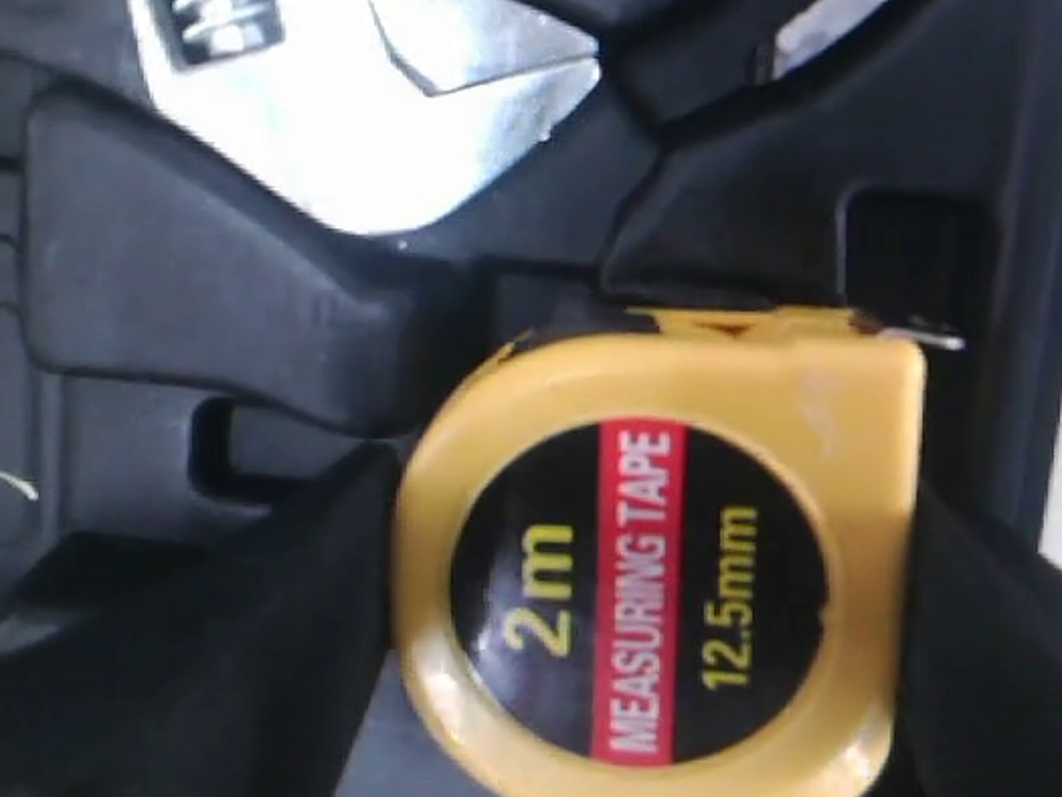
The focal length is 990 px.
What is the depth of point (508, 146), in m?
0.118
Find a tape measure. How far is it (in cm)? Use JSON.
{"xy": [652, 528], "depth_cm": 10.3}
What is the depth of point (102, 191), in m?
0.119
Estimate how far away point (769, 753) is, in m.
0.060
